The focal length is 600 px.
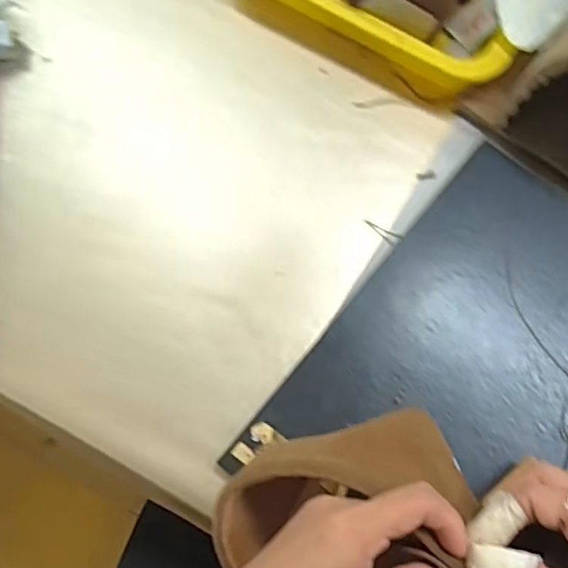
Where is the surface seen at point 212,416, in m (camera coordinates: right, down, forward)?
(-0.051, 0.098, 0.437)

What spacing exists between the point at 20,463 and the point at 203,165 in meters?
0.928

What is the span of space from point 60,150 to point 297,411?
0.277 m

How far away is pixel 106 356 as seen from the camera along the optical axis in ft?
1.495

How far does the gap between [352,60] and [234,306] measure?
22.5 cm

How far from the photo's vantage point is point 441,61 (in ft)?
1.544

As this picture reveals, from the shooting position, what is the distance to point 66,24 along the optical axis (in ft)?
1.800

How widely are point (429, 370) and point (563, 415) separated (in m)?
0.099

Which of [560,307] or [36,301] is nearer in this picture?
[560,307]

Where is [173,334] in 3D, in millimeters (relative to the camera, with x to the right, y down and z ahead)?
(-78, 41, 458)

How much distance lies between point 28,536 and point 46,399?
3.066ft

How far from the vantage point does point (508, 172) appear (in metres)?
0.451

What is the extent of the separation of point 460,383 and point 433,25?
26.9cm

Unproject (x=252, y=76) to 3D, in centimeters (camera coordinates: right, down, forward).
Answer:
(-2.0, -15.9, 52.5)

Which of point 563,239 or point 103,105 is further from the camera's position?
point 103,105

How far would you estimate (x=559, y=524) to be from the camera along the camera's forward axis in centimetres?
24.1

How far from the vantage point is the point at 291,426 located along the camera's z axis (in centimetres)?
39.9

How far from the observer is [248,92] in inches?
20.51

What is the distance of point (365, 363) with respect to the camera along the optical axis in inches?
16.08

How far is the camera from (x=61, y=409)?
448 millimetres

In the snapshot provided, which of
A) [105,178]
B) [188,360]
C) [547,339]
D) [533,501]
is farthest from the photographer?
[105,178]

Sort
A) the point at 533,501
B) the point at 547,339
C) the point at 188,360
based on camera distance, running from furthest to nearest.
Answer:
the point at 188,360
the point at 547,339
the point at 533,501

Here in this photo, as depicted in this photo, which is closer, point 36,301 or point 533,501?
point 533,501
